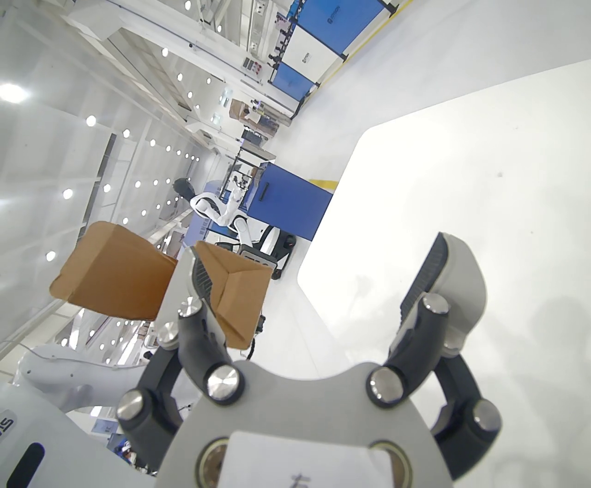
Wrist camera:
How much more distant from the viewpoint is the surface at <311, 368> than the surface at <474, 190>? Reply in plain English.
132 cm more distance.
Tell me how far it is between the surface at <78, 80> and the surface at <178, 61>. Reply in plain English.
Straight line: 237 cm.
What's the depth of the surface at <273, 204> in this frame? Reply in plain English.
The camera is 160 cm from the surface at <273, 204>.
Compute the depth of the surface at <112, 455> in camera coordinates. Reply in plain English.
Close to 30 cm.
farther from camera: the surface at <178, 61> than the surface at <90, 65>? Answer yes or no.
Yes.
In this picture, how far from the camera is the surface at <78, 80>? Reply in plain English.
Roughly 337 cm.
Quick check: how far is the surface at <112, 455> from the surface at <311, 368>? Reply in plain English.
Around 157 cm.
